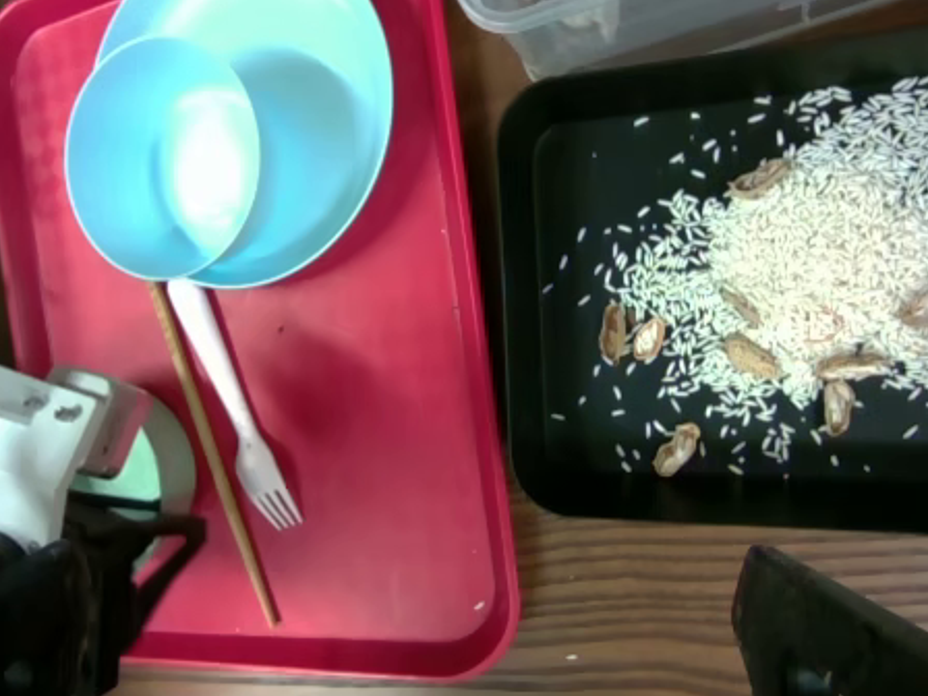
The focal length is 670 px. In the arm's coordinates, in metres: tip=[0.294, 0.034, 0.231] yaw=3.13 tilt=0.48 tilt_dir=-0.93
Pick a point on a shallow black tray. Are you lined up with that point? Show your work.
Shallow black tray: pixel (581, 162)
Where the gripper would land: (564, 377)
Gap right in the image ≈ 0.007 m
Gap up in the image ≈ 0.101 m
Image right, in the arm's axes = (cos(yaw), sin(yaw)) = (cos(3.13), sin(3.13)) = (-1.000, 0.012)
Image up, in the arm's axes = (-sin(yaw), cos(yaw)) = (-0.012, -1.000)
Move = gap right · image right + gap up · image up = 0.007 · (-1.000, 0.012) + 0.101 · (-0.012, -1.000) = (-0.008, -0.101) m
New position = tip + move = (0.294, 0.034) + (-0.008, -0.101) = (0.286, -0.067) m
Length of the move = √((-0.008)² + (-0.101)²) = 0.101 m
Lined up (within 0.02 m)? 0.101 ≥ 0.02, so no
